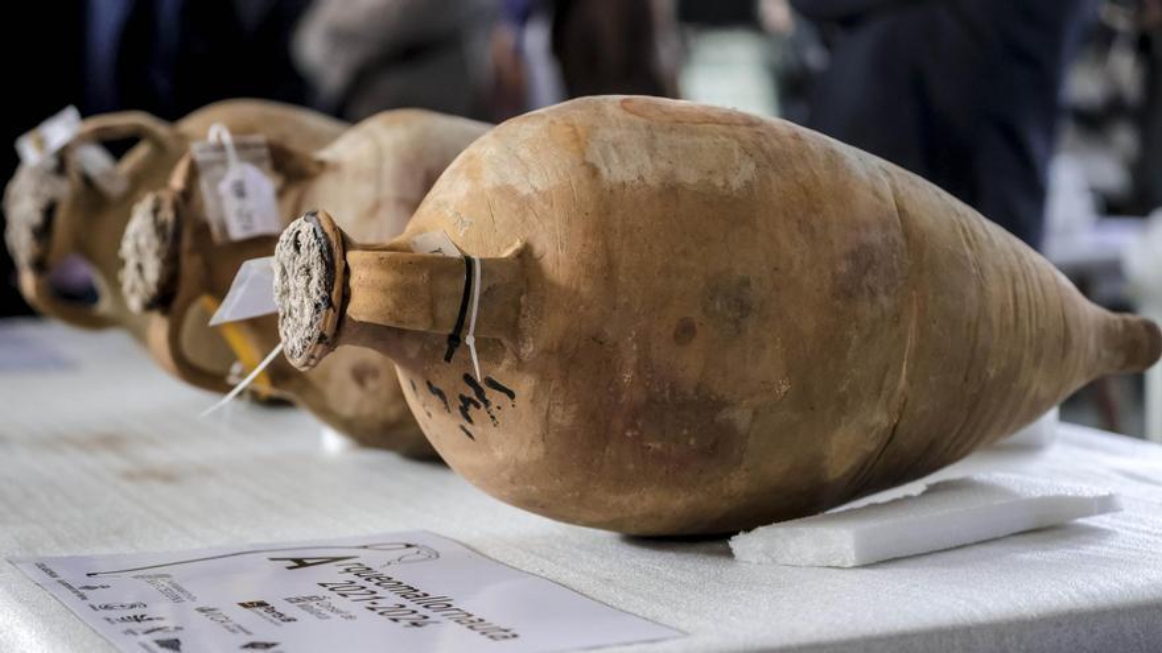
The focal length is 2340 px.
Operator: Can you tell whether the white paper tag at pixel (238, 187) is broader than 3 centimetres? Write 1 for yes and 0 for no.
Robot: 1
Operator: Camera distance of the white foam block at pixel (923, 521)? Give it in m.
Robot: approximately 1.595 metres
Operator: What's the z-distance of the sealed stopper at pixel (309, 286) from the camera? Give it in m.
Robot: approximately 1.473 metres
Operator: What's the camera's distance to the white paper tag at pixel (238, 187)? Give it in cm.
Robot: approximately 187.4 centimetres
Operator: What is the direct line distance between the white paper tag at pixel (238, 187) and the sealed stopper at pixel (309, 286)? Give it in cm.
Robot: approximately 42.3 centimetres
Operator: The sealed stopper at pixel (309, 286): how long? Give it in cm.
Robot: approximately 9.9 centimetres
